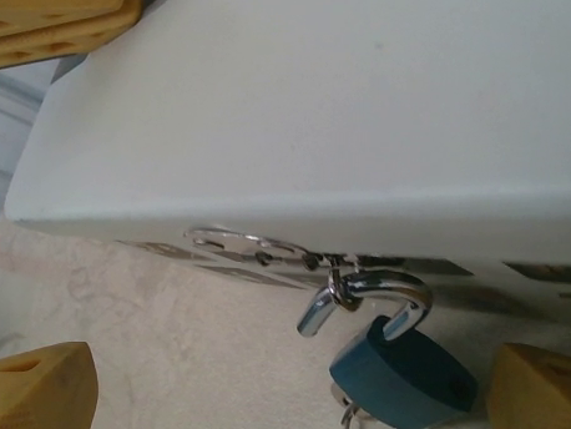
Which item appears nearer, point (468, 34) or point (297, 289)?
point (468, 34)

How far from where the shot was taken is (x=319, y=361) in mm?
148

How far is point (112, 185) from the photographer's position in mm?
95

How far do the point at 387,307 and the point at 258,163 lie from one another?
0.085 m

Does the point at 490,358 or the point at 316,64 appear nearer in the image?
the point at 316,64

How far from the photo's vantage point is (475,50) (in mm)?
46

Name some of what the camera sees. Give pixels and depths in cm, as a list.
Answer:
- blue-teal padlock (403, 372): 9.6 cm

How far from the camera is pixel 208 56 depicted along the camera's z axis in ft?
0.264

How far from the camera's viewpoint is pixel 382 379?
99mm

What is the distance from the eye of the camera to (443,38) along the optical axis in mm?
49

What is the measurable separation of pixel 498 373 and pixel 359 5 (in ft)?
0.234

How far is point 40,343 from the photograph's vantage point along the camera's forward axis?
0.334 metres

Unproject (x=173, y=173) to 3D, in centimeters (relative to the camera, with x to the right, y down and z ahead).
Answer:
(-1.8, -0.7, 7.9)

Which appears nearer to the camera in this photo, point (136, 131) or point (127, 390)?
point (136, 131)

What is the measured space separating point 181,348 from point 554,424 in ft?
0.517

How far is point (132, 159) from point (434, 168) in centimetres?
6.2

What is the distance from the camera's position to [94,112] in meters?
0.114

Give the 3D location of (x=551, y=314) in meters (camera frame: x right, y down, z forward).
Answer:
(0.052, 0.019, 0.095)
